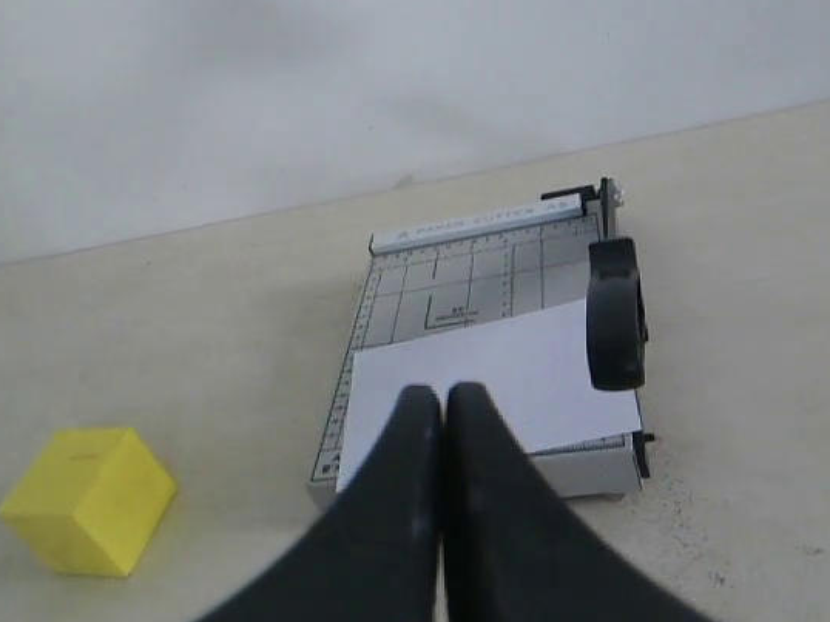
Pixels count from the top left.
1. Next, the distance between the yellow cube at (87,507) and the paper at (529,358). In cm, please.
Roughly 26.2 centimeters
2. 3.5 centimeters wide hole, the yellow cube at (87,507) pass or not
No
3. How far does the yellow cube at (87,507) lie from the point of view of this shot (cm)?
Roughly 42.8 centimeters
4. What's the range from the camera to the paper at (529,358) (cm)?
Roughly 44.0 centimeters
